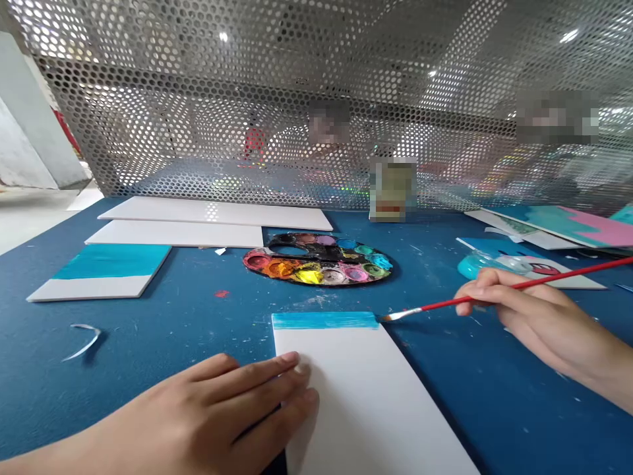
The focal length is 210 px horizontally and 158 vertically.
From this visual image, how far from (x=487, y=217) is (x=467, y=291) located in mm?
517

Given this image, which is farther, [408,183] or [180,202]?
[408,183]

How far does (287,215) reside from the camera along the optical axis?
43.8 cm

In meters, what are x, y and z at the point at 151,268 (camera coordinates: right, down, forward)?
(-0.200, 0.049, 0.230)

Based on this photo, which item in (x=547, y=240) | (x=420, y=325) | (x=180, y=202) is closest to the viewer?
(x=420, y=325)

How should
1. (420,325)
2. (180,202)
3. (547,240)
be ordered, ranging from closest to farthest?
1. (420,325)
2. (180,202)
3. (547,240)

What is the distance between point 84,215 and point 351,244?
0.442 m

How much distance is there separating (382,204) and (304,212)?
7.36 inches

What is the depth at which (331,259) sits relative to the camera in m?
0.323

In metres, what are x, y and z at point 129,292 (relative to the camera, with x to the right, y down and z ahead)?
(-0.193, 0.075, 0.192)

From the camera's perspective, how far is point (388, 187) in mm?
526

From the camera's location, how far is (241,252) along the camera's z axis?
0.299 meters

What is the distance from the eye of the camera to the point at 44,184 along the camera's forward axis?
178.3 centimetres

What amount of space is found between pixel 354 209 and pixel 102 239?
0.492m

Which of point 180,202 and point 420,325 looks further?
point 180,202

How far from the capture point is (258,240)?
1.089 ft

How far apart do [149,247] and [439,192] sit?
0.727 m

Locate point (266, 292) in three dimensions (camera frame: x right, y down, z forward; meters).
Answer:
(-0.058, 0.085, 0.240)

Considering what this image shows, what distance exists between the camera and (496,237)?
0.549 m

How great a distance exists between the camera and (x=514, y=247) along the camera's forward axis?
497 millimetres

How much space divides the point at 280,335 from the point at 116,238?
288 millimetres

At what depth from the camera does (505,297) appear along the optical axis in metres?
0.199
